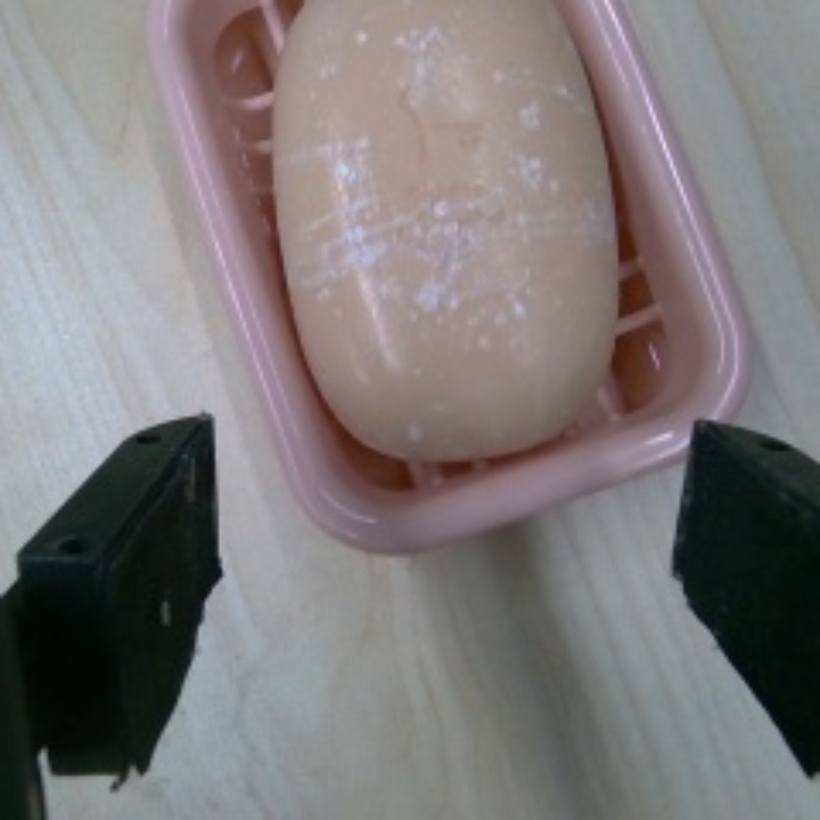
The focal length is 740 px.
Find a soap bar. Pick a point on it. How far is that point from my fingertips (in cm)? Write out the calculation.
Where the fingertips would meet: at (432, 466), depth ≈ 11.2 cm
Soap bar: at (442, 182), depth ≈ 11.6 cm
Forward = object depth - fingertip depth = 11.6 - 11.2 = 0.4 cm
Right of the fingertips ≈ 0.2 cm
Down from the fingertips ≈ -4.4 cm
Distance = sqrt(forward^2 + right^2 + down^2) = sqrt(0.4^2 + 0.2^2 + (-4.4)^2) = 4.4 cm
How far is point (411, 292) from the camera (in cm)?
11.6
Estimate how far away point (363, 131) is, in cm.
11.8
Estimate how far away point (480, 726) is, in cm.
15.5
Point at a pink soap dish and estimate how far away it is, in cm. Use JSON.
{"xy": [394, 503], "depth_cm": 12.6}
